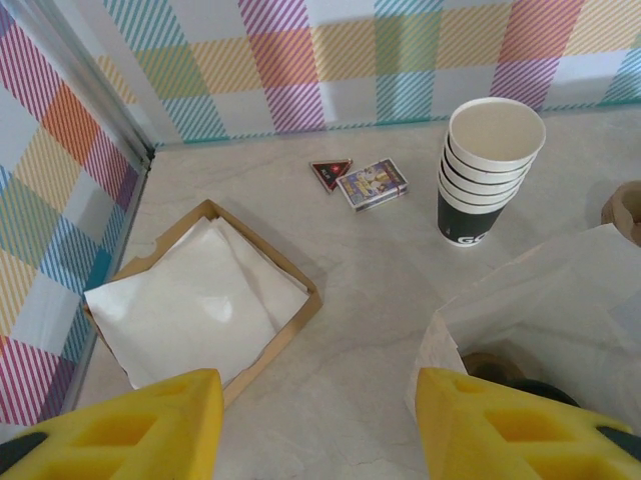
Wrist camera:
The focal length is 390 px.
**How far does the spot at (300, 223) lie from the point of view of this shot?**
Close to 56.9 centimetres.

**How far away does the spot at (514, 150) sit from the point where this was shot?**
About 37.1 centimetres.

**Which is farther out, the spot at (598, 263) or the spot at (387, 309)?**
The spot at (387, 309) is more distant.

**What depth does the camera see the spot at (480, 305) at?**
Its depth is about 23.6 centimetres.

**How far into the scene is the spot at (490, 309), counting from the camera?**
I'd say 24.9 centimetres.

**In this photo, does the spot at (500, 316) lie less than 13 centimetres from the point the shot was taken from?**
No.

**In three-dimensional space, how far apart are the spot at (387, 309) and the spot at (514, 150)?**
Just about 22.8 centimetres.

